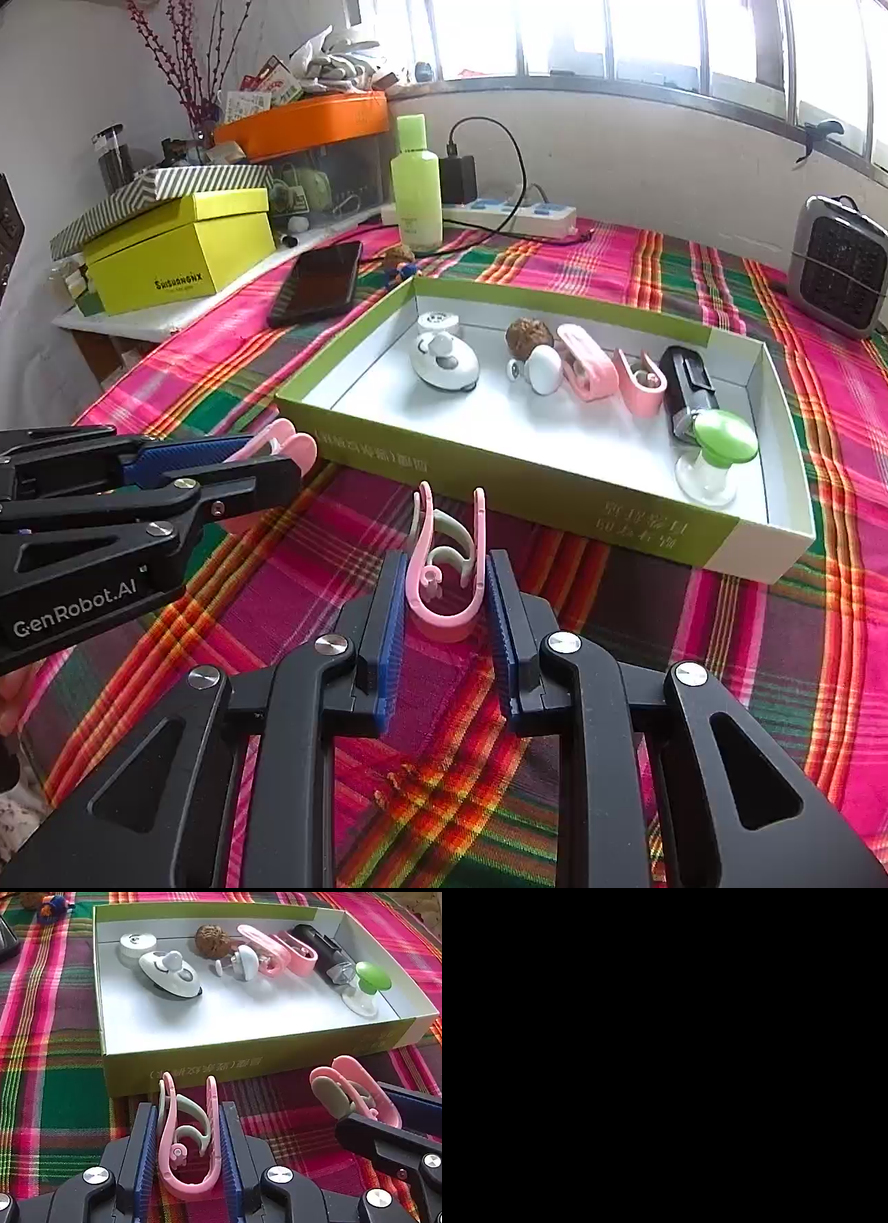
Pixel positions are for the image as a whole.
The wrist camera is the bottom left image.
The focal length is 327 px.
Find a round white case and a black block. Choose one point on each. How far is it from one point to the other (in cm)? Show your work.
Round white case: pixel (169, 975), depth ≈ 20.2 cm
Black block: pixel (318, 948), depth ≈ 25.5 cm
Difference in the image plane ≈ 12.8 cm
Depth difference = 25.5 - 20.2 = 5.3 cm
Straight-line distance = sqrt(difference in the image plane^2 + depth difference^2) = sqrt(12.8^2 + 5.3^2) = 13.9 cm
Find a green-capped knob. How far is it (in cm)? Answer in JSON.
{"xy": [369, 984], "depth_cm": 21.3}
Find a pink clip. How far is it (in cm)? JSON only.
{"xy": [185, 1140], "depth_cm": 12.2}
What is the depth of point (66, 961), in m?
0.238
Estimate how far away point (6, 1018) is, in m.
0.194
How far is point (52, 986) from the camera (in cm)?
21.6
